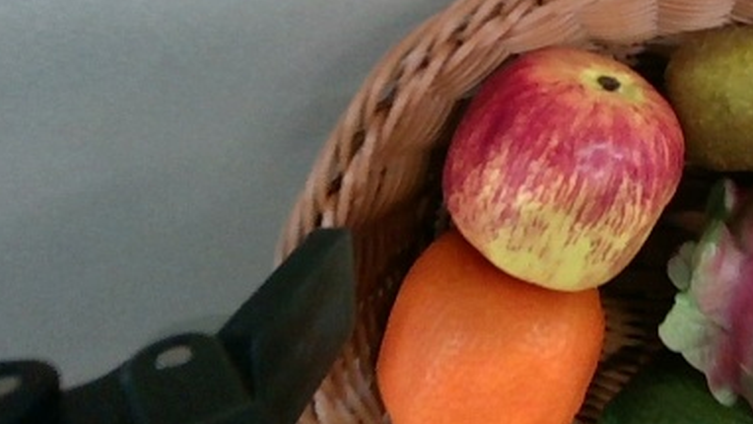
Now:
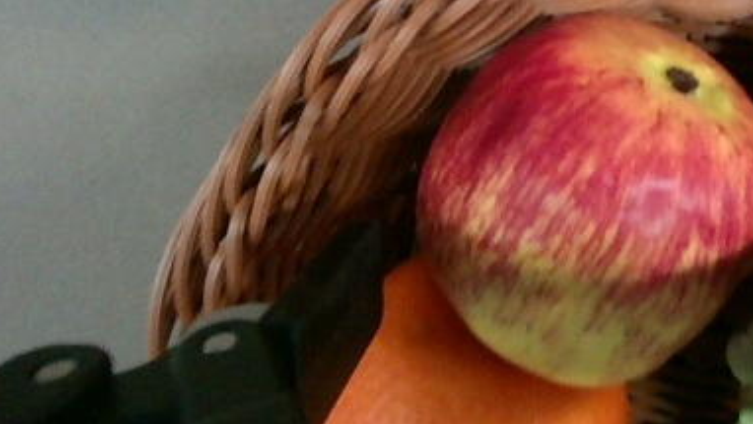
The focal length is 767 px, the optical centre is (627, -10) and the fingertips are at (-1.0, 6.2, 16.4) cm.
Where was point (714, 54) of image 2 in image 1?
[633, 65]
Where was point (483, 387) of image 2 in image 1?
[504, 299]
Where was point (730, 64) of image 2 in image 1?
[644, 70]
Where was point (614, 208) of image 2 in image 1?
[573, 163]
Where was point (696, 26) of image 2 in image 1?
[619, 49]
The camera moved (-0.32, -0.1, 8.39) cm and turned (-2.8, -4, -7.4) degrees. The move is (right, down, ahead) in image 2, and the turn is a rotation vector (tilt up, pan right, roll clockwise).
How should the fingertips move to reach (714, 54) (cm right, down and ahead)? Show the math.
Same point in image 1: (633, 65)
Lens distortion: small
Without the rotation = (633, 65) rotated by (2.8, 4, 7.4) degrees = (679, 31)
Shift in x = 679 - 714 = -35 px
Pixels from centre = 679 - 627 = 52 px
Depth = (focal length · move right - pixels from centre · move ahead) / shift = (767 · (-0.32) - 52 · 8.39) / (-35) = (-245.44 - 436.28) / (-35) = -681.72 / (-35) = 19.5 cm
Right of the camera = (x - centre x) · depth / focal length = (714 - 627) · 19.5 / 767 = 2.2 cm
Down from the camera = (y - centre y) · depth / focal length = (54 - (-10)) · 19.5 / 767 = 1.6 cm
From the fingertips = (right, down, depth) - fingertips = (2.2, 1.6, 19.5) - (-1.0, 6.2, 16.4) = (3.2, -4.6, 3.1) cm
Between the fingers? no
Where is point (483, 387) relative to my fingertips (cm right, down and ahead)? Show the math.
Same point in image 1: (504, 299)
Lens distortion: small
Without the rotation = (504, 299) rotated by (2.8, 4, 7.4) degrees = (525, 239)
Shift in y = 239 - 387 = -148 px
Pixels from centre = 239 - (-10) = 249 px
Depth = (focal length · move down - pixels from centre · move ahead) / shift = (767 · (-0.1) - 249 · 8.39) / (-148) = (-76.7 - 2089.11) / (-148) = -2165.81 / (-148) = 14.6 cm
Right of the camera = (x - centre x) · depth / focal length = (483 - 627) · 14.6 / 767 = -2.7 cm
Down from the camera = (y - centre y) · depth / focal length = (387 - (-10)) · 14.6 / 767 = 7.6 cm
From the fingertips = (right, down, depth) - fingertips = (-2.7, 7.6, 14.6) - (-1.0, 6.2, 16.4) = (-1.7, 1.4, -1.8) cm
Between the fingers? maybe
